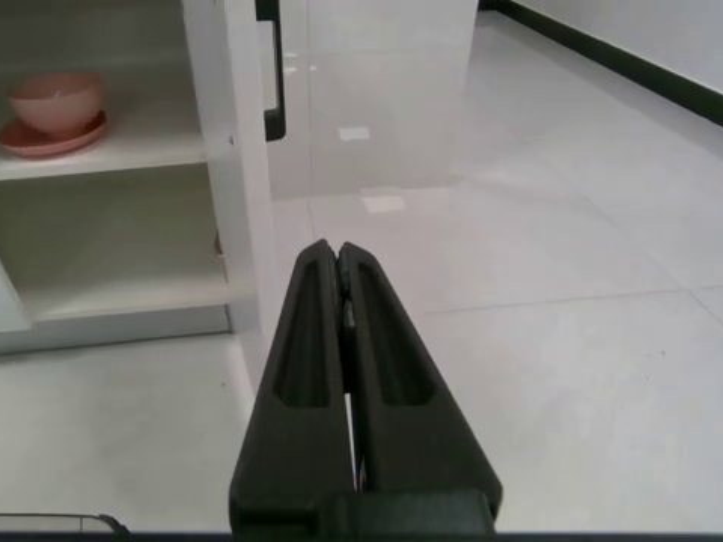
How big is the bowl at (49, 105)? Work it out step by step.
Physical size ≈ 12.6 cm
Endpoints: (11, 105), (101, 105)
Size in pixels = 101 - 11 = 90 px
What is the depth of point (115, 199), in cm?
110.3
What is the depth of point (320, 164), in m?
1.37
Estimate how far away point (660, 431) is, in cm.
79.4
